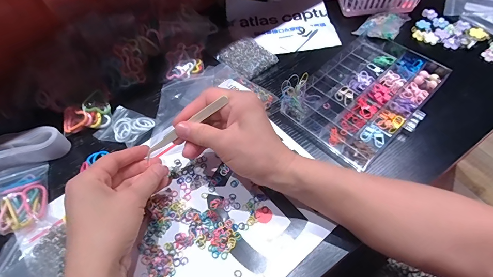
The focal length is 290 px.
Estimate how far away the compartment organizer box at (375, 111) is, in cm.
41.2
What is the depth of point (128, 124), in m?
0.390
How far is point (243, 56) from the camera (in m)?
0.455
